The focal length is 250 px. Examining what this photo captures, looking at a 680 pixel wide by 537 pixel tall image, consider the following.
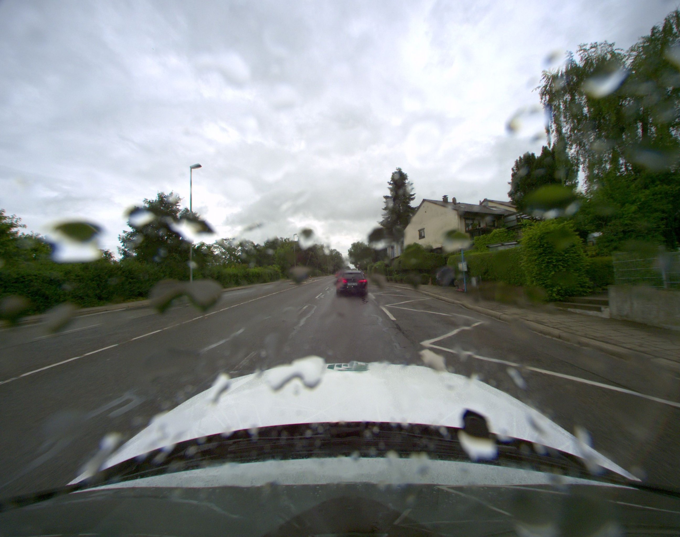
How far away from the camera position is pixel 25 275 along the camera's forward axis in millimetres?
11409

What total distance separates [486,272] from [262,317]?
33.2 ft

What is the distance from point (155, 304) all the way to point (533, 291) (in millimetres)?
18573

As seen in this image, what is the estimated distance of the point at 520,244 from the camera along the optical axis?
347 inches

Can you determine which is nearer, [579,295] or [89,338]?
[89,338]

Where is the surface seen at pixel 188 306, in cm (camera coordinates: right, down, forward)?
(-747, 187, 1218)

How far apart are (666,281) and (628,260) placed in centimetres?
92

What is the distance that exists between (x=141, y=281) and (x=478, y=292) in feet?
68.7

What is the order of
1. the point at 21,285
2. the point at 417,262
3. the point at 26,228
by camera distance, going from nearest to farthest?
1. the point at 21,285
2. the point at 26,228
3. the point at 417,262

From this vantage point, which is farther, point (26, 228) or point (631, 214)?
point (26, 228)

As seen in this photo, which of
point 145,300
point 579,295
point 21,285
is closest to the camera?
point 579,295

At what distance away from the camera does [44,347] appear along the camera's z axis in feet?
18.3

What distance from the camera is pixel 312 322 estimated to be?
747 centimetres

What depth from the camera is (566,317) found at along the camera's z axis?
6611mm

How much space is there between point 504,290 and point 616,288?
179 inches

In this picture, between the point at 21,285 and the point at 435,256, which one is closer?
the point at 21,285

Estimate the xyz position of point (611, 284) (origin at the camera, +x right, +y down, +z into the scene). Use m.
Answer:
(6.62, 0.44, 6.31)

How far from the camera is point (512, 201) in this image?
2353 cm

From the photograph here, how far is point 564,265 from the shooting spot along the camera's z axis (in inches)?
321

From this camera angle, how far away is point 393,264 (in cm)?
2660

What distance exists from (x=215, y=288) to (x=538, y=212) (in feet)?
99.6

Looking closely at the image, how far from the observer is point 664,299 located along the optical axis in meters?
5.26

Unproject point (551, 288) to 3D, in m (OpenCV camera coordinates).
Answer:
(6.65, 0.67, 8.18)
